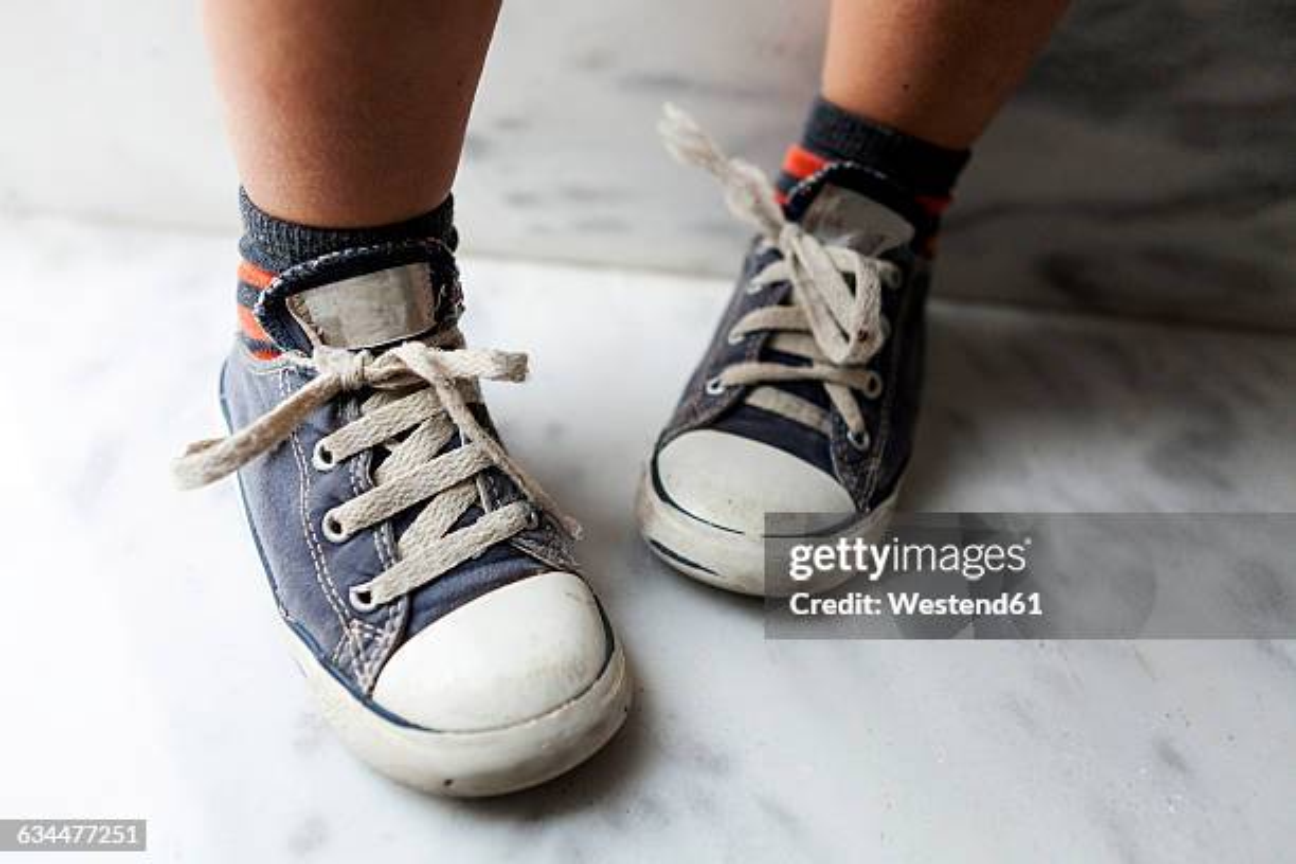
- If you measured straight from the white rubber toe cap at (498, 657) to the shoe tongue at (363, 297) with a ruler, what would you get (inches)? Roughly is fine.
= 4
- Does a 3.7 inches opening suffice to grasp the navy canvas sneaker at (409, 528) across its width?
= Yes.
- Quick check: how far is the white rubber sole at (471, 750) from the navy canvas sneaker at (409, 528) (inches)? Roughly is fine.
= 2
